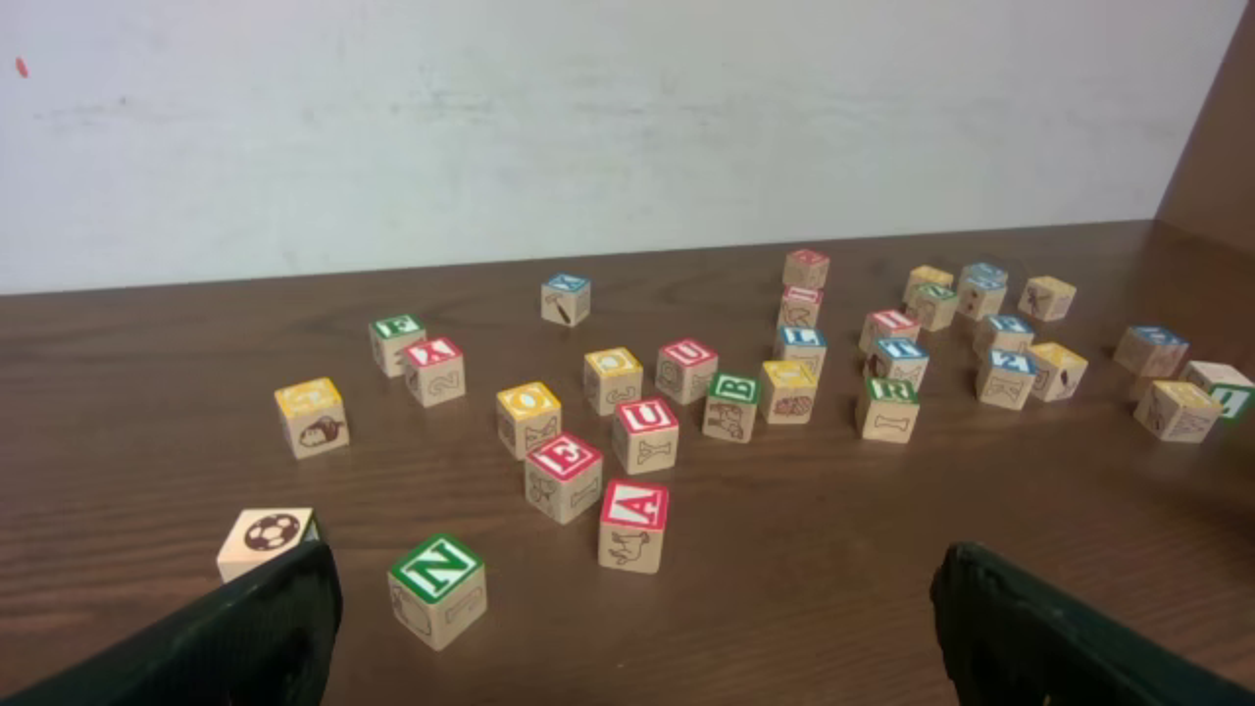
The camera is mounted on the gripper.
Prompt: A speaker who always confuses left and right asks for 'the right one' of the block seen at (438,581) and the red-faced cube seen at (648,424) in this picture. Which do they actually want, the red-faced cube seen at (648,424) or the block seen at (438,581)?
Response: the block

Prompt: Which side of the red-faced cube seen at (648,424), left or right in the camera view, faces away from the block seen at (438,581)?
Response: right

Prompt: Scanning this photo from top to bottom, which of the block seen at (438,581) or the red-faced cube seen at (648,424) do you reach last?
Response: the block

